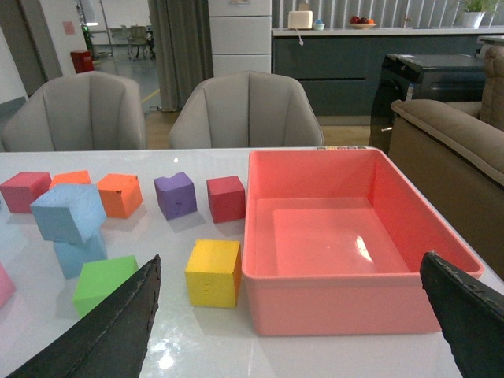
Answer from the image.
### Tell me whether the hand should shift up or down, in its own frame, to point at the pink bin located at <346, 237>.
In the gripper's frame, the vertical direction toward the pink bin located at <346, 237> is down.

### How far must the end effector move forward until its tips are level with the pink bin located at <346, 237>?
Measured along the approach axis, the fingertips are short of the pink bin located at <346, 237> by 33.7 centimeters.

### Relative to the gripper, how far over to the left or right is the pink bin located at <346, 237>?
With respect to the gripper tips, the lateral displacement of the pink bin located at <346, 237> is 14.7 centimeters to the right.

